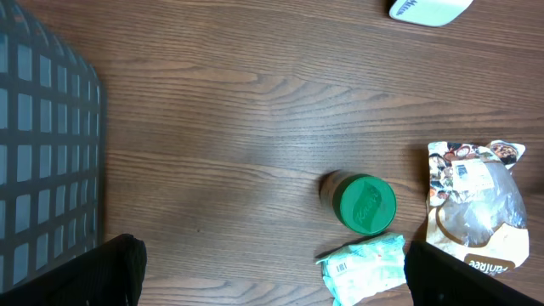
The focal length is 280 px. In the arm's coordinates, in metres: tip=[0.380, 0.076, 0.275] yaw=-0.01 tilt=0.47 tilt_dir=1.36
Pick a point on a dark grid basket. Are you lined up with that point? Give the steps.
Dark grid basket: pixel (52, 89)
Spot straight below the gripper: (252, 179)
Error right in the picture ~ -0.164 m
Error up in the picture ~ 0.085 m
Picture right, in the arm's axes = (cos(yaw), sin(yaw)) = (cos(-0.01), sin(-0.01)) = (1.000, -0.010)
Picture up, in the arm's axes = (-sin(yaw), cos(yaw)) = (0.010, 1.000)
Move = error right * picture right + error up * picture up = -0.164 * (1.000, -0.010) + 0.085 * (0.010, 1.000) = (-0.163, 0.087) m
Goal = tip + move = (0.380, 0.076) + (-0.163, 0.087) = (0.217, 0.163) m
Length of the move = sqrt((-0.163)**2 + 0.087**2) = 0.185 m
Lined up (within 0.02 m)? 0.185 >= 0.02, so no
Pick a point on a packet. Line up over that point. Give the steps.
Packet: pixel (477, 229)
Spot straight below the gripper: (252, 179)
Error right in the picture ~ 0.291 m
Error up in the picture ~ -0.061 m
Picture right, in the arm's axes = (cos(yaw), sin(yaw)) = (cos(-0.01), sin(-0.01)) = (1.000, -0.010)
Picture up, in the arm's axes = (-sin(yaw), cos(yaw)) = (0.010, 1.000)
Move = error right * picture right + error up * picture up = 0.291 * (1.000, -0.010) + (-0.061) * (0.010, 1.000) = (0.290, -0.064) m
Goal = tip + move = (0.380, 0.076) + (0.290, -0.064) = (0.670, 0.012) m
Length of the move = sqrt(0.290**2 + (-0.064)**2) = 0.297 m
Lined up already (within 0.02 m)? 0.297 >= 0.02, so no
